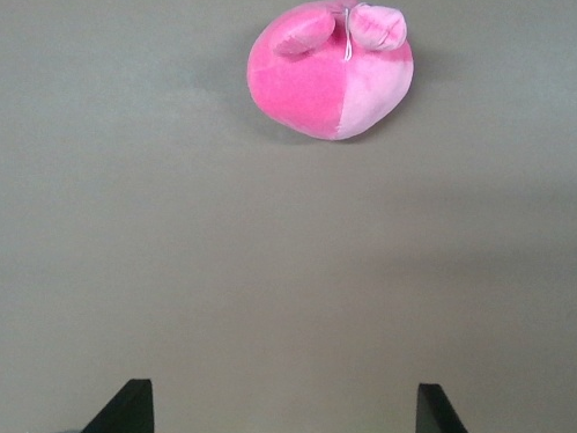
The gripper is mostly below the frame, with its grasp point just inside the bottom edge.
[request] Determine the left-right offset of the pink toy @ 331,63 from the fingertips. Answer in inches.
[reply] Best guess: 1.1 inches right.
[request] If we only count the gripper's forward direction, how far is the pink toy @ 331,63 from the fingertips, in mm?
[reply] The pink toy @ 331,63: 289 millimeters.
